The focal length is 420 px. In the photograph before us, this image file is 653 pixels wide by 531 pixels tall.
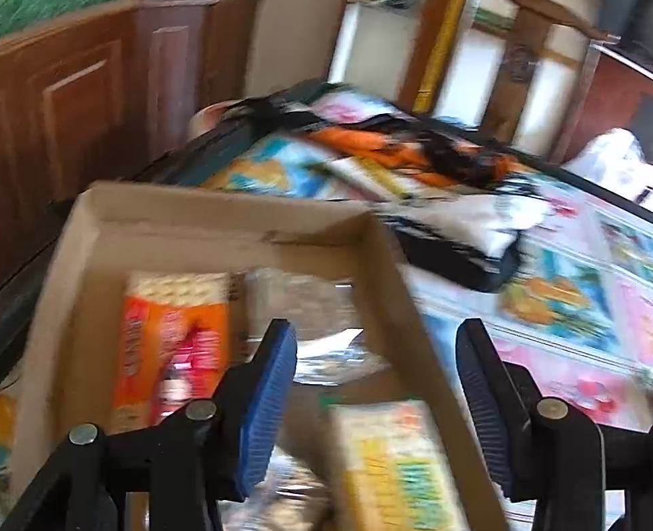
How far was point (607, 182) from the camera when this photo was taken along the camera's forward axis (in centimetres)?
114.9

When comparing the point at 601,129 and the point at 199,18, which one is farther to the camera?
the point at 601,129

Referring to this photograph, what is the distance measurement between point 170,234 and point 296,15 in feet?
4.77

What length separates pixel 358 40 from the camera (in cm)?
133.1

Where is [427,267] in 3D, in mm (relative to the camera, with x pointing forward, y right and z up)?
(321, 79, -2)

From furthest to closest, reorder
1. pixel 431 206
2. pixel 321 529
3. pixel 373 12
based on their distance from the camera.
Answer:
1. pixel 373 12
2. pixel 431 206
3. pixel 321 529

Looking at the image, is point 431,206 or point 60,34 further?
point 60,34

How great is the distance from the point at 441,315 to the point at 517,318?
69 millimetres

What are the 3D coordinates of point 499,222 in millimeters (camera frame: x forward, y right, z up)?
(341, 152, 36)

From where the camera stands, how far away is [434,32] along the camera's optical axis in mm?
1197

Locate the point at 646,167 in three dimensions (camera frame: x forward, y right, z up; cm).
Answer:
(114.0, 115.2, 33.0)

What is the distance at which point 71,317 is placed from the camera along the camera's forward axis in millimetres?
208

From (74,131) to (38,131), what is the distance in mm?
146

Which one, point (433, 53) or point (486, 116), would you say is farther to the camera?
point (433, 53)

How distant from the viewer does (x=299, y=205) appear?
10.97 inches

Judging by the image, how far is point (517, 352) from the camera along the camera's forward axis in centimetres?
27.6

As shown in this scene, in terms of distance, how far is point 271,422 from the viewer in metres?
0.09

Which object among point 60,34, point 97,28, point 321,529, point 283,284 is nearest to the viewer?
point 321,529

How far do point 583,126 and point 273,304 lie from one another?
1584mm

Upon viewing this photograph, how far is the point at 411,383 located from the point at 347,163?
247mm

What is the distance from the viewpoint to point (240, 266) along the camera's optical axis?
27.2 cm

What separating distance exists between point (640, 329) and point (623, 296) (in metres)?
0.04

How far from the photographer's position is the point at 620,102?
120.2 cm
